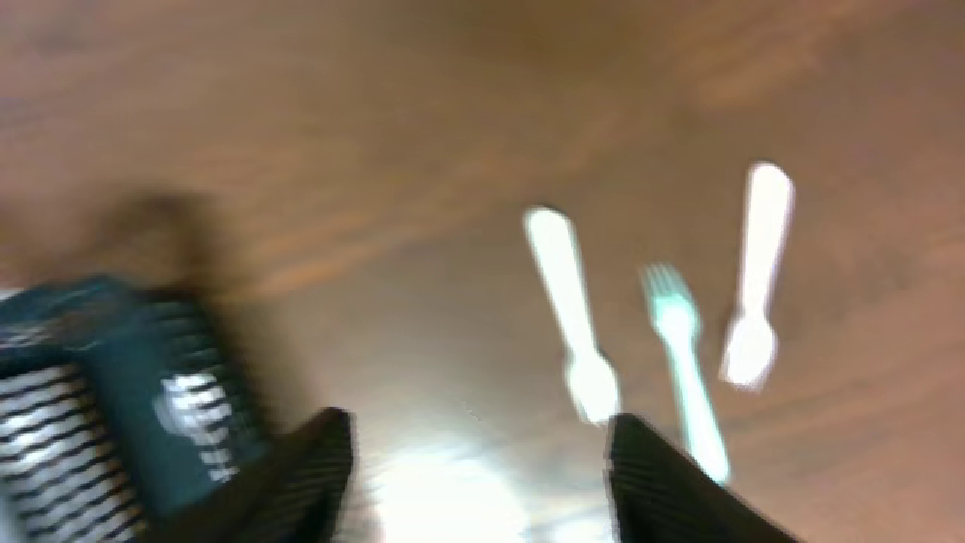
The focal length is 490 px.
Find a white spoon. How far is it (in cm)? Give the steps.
Location: (551, 233)
Edges: (542, 207), (604, 424)
Size in pixels = √((604 - 542)² + (424 - 207)²) = 226 px
Real size ≈ 16.4 cm
Depth = focal length × real size / size in pixels = 490 × 16.4 / 226 = 35.6 cm
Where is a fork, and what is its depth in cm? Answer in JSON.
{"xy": [674, 317], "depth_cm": 35.1}
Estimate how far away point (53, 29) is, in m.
0.36
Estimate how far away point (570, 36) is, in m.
0.35
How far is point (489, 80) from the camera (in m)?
0.35
